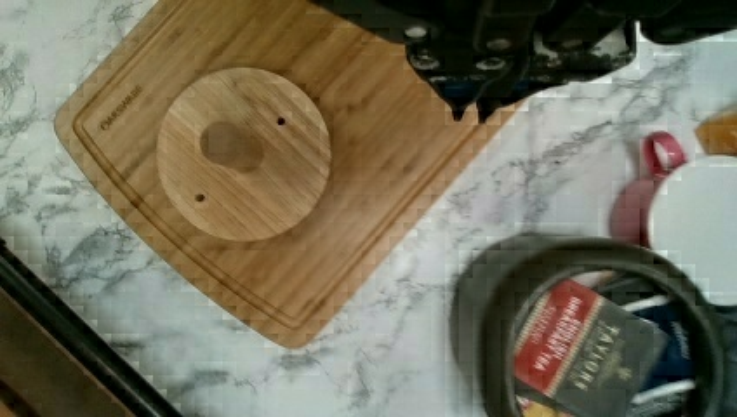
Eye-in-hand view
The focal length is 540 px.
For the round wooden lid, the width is 5.5in.
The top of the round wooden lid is 4.4in above the counter.
